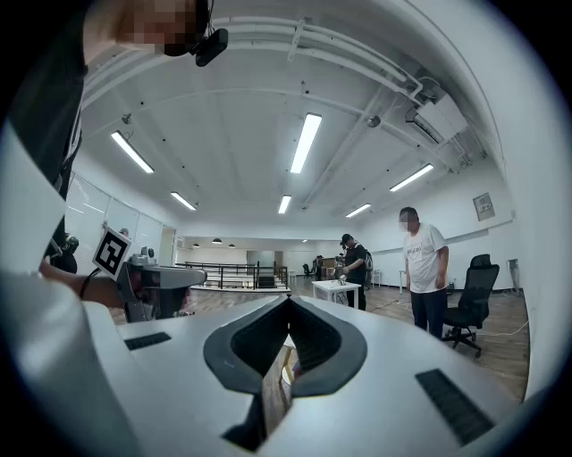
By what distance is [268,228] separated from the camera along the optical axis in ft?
17.911

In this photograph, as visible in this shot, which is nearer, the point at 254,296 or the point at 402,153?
the point at 402,153

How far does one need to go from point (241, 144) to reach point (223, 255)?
15.155 ft

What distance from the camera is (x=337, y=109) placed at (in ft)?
5.854

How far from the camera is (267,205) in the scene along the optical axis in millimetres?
5640

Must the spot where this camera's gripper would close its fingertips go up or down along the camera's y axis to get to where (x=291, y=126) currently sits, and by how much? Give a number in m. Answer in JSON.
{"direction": "up", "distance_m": 2.103}

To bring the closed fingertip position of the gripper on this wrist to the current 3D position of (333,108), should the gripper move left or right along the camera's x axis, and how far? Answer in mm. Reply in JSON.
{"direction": "right", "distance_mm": 782}

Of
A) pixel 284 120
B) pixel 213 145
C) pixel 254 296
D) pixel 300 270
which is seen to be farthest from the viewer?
pixel 300 270

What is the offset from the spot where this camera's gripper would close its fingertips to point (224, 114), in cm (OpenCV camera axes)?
(-119.9, -224.4, 184.2)

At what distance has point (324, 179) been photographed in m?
3.754

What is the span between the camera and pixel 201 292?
13.328 ft

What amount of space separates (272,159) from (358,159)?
2.149m

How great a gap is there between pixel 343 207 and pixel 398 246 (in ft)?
8.284

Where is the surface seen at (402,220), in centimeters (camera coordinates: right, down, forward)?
(129.0, -10.6, 126.1)

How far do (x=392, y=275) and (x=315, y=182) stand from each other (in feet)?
14.361

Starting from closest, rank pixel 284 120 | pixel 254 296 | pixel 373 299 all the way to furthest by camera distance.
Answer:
pixel 284 120 → pixel 373 299 → pixel 254 296

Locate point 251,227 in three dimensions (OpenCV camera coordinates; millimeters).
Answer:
(-1499, -126, 5360)

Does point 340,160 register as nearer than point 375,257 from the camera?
Yes

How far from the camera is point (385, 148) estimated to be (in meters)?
2.361

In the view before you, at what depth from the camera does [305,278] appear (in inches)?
237.92

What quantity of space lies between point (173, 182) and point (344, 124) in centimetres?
502.6

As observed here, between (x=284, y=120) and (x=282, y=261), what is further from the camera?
(x=282, y=261)

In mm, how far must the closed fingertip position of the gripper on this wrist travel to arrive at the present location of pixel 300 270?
6262

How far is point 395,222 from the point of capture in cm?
419.7

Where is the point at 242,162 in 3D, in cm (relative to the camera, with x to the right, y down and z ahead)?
(-121.7, -179.0, 326.2)

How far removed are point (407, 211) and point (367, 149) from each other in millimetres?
2117

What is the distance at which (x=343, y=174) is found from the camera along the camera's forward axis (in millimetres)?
3464
